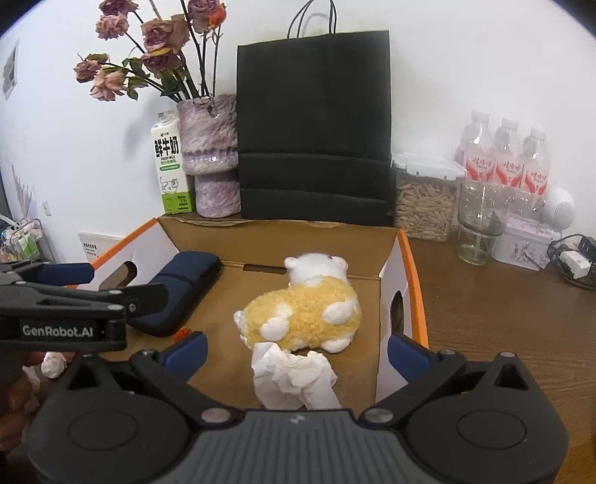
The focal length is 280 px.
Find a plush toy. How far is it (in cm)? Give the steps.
Position in the image: (317, 311)
Opposite edges: (253, 300), (358, 304)
Size in pixels = √((358 − 253)² + (304 − 300)²) = 105 px
Real size ≈ 8.6 cm
Distance = focal length × real size ÷ size in pixels = 280 × 8.6 ÷ 105 = 22.9 cm
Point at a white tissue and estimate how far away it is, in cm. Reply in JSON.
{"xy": [288, 382], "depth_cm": 18.7}
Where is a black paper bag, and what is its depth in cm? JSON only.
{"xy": [315, 98], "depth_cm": 35.6}
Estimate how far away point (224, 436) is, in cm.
4.7
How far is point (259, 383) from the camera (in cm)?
19.1
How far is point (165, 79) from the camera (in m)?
0.39
